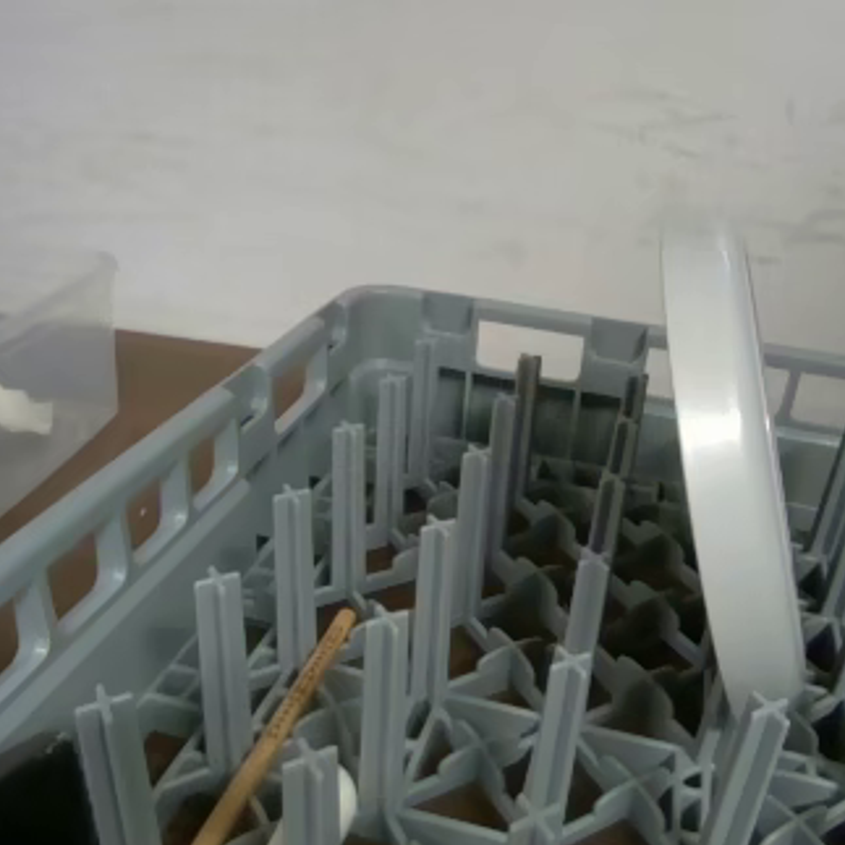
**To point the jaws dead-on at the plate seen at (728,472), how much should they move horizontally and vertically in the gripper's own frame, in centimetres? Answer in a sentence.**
The alignment correction needed for the plate seen at (728,472) in the tool frame is 6.4 cm right and 2.3 cm down.

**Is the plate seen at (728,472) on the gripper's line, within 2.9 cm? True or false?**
False

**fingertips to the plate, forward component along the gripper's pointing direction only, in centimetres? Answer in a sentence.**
The gripper's remaining advance to be level with the plate is 13.3 cm.

